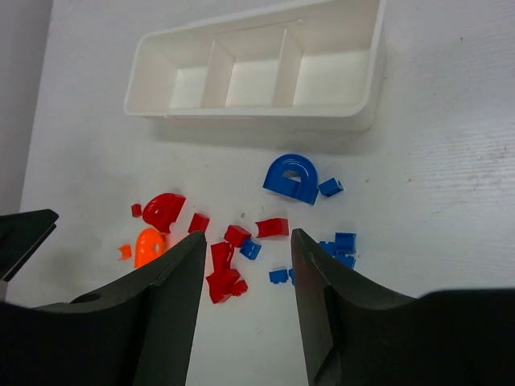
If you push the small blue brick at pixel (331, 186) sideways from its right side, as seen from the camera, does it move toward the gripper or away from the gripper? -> Toward the gripper
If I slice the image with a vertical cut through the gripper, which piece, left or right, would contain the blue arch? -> Right
